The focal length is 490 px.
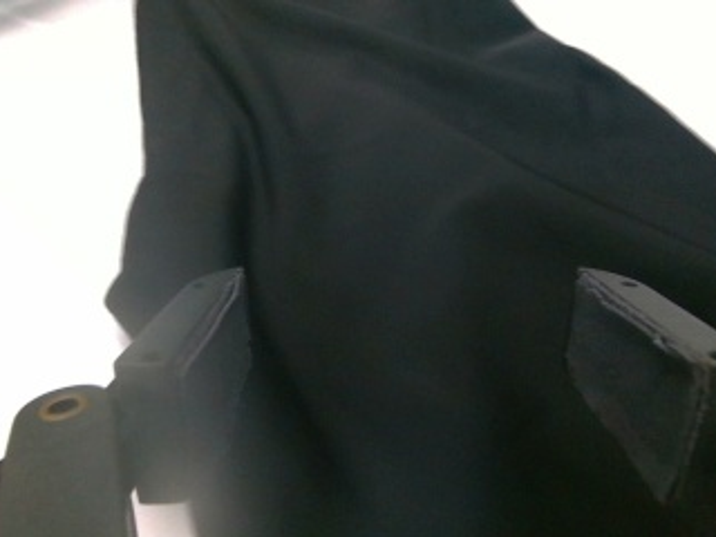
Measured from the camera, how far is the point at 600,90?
7.95 inches

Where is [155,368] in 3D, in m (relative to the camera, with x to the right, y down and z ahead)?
(-0.027, 0.013, 0.065)

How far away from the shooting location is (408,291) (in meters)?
0.153

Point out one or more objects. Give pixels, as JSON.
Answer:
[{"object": "garment", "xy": [428, 202]}]

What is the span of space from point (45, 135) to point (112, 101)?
36mm

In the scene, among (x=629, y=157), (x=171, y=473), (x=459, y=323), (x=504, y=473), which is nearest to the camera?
(x=171, y=473)

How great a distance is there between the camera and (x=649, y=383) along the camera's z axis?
74mm

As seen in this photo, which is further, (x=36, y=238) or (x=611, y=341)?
(x=36, y=238)

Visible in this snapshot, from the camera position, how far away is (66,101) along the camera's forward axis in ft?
0.828

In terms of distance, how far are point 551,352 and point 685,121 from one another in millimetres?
126

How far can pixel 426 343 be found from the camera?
0.453 ft

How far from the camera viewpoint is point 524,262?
0.512 ft

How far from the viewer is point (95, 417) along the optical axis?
0.061 m

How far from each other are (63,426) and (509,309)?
0.117m

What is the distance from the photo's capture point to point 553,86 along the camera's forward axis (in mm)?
207

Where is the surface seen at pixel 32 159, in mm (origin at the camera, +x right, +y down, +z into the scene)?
(-153, -51, 228)

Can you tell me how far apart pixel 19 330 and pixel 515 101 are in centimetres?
21.1

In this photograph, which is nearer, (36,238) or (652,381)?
(652,381)
